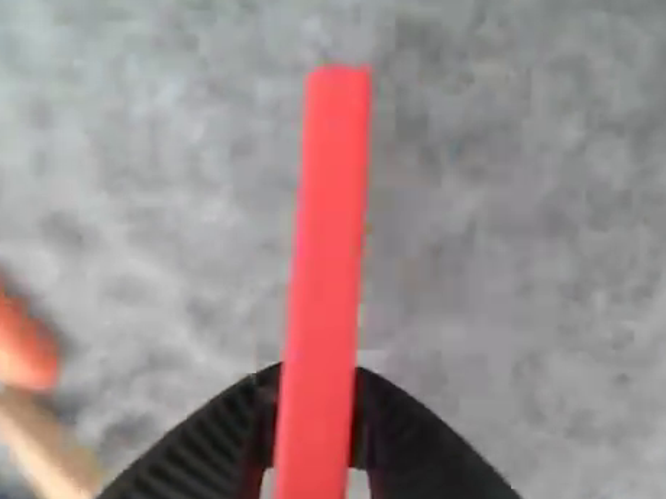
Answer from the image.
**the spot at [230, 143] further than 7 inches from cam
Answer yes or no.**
No.

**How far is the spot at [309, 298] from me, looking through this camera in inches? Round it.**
4 inches.

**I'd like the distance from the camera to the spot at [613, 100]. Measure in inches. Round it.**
4 inches.

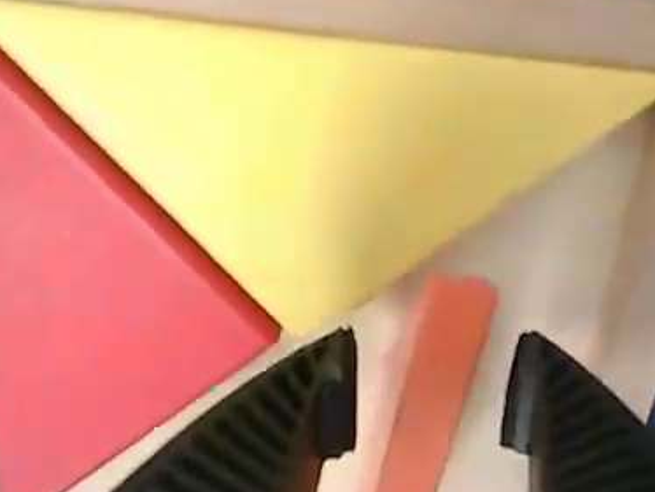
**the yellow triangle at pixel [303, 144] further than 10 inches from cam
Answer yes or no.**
No.

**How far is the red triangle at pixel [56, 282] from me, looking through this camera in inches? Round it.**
5 inches.

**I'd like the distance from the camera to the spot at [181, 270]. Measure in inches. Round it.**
5 inches.

